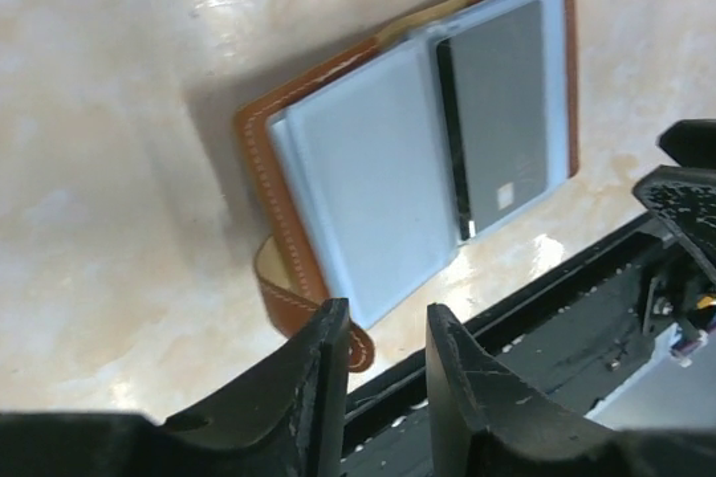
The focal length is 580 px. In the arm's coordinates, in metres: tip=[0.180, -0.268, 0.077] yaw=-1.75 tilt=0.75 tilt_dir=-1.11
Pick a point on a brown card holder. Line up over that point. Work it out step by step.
Brown card holder: pixel (289, 276)
Where the gripper would land: (285, 244)
Offset right in the picture ~ 0.003 m
Offset up in the picture ~ -0.015 m
Picture right, in the arm's axes = (cos(yaw), sin(yaw)) = (cos(-1.75), sin(-1.75)) = (-0.178, -0.984)
Picture up, in the arm's axes = (-sin(yaw), cos(yaw)) = (0.984, -0.178)
Move = offset right * picture right + offset up * picture up = 0.003 * (-0.178, -0.984) + (-0.015) * (0.984, -0.178) = (-0.015, 0.000) m
New position = tip + move = (0.180, -0.268) + (-0.015, 0.000) = (0.165, -0.268) m
Length of the move = sqrt((-0.015)**2 + 0.000**2) = 0.015 m
Lined up before the move (within 0.02 m)? 0.015 < 0.02, so yes
